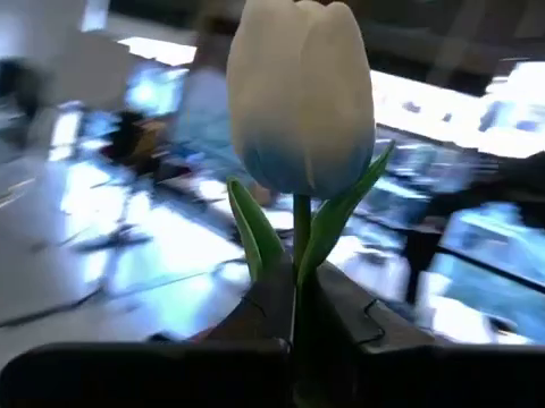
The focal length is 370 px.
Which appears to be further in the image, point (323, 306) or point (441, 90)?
point (441, 90)

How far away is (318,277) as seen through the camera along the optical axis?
8.7 centimetres

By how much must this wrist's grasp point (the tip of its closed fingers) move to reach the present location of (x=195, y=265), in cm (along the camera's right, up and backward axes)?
(-64.4, -49.3, -291.8)

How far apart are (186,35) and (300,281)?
3969 millimetres

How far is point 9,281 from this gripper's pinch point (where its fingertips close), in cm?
255.0

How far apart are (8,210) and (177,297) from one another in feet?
5.420

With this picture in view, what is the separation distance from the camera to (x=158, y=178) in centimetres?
233.9

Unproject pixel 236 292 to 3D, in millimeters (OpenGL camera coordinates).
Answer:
(-281, -695, -2855)

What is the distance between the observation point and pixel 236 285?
296.9 cm

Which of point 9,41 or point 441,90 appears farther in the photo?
point 9,41

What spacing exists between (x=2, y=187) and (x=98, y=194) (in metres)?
0.801

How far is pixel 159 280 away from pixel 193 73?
6.794 feet

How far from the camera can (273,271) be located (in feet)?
0.295

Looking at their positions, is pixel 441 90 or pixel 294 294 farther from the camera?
pixel 441 90

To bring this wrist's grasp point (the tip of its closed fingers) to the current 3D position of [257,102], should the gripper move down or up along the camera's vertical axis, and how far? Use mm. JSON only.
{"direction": "up", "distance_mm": 44}

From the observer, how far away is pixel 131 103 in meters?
3.567

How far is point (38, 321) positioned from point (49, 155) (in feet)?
8.318

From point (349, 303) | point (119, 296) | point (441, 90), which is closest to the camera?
point (349, 303)

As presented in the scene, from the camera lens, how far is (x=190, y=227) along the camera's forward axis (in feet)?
12.601

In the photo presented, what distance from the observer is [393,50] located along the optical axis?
9.499 ft

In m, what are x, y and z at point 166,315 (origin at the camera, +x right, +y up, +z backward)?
(-0.663, -0.698, -2.268)

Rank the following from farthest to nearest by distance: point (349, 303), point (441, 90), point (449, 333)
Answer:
point (441, 90) > point (449, 333) > point (349, 303)

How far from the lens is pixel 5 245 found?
242.7 centimetres

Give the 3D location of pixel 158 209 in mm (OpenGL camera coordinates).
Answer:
(-1191, -54, -3806)

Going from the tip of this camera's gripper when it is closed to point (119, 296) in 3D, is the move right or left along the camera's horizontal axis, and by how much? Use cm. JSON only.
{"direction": "left", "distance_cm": 97.8}

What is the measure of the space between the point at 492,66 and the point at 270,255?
319.1 centimetres

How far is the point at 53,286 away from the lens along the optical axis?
2.179 m
